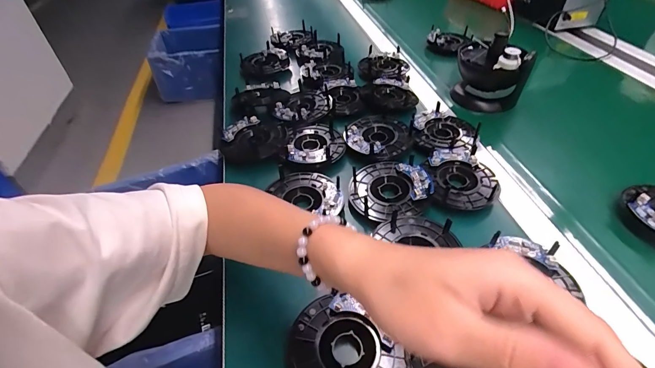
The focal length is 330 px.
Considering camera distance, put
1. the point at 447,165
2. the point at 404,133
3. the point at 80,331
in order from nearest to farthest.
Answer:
the point at 80,331, the point at 447,165, the point at 404,133

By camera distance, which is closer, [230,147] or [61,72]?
[230,147]

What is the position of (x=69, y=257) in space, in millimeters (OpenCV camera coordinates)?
(-153, 43, 199)

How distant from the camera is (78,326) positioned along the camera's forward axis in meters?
0.224

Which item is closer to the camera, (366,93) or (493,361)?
(493,361)

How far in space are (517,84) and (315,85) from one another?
34.1 cm

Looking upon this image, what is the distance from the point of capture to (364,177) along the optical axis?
1.469ft

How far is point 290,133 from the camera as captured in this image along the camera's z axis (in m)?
0.518

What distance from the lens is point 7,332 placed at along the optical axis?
6.84 inches

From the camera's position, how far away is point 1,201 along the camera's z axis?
0.188 metres

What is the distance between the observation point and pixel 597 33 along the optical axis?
83.4 cm

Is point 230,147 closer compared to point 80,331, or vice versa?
point 80,331

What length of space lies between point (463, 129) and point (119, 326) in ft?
1.619

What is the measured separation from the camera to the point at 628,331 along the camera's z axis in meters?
0.302

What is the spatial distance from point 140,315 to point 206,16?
2.548 metres

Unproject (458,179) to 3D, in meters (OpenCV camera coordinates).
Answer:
(0.169, -0.006, 0.433)

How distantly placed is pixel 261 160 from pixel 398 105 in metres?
0.254

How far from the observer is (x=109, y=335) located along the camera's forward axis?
27.0 centimetres

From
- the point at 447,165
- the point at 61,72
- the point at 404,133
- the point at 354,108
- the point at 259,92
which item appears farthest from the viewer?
the point at 61,72

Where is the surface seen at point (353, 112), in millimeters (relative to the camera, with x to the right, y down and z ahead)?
(42, -119, 556)

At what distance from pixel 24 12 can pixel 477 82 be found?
2.571m

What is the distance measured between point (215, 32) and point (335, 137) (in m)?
1.760

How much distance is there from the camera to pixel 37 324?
0.184m
